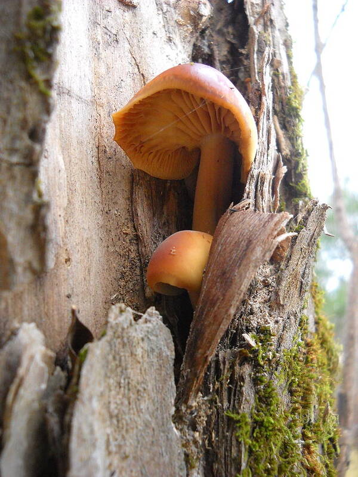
Q1. Tell me how long the wood splinter at (227, 285) is, end to end. Report lengths in millimetres. A rough figure will do.
A1. 53 millimeters

Q2. Estimate the mushroom at (190, 135)'s real width, not how big it looks in the image. Report lengths in millimetres. A rough figure will do.
A2. 45 millimeters

Q3. Planning a pinch grasp on the mushroom stem at (213, 182): how wide is it? Report lengths in millimetres. A rough figure will do.
A3. 11 millimeters

Q4. what is distance between the mushroom at (190, 135) and the mushroom stem at (213, 182)
Report lengths in millimetres. A rough figure will do.
A4. 18 millimeters

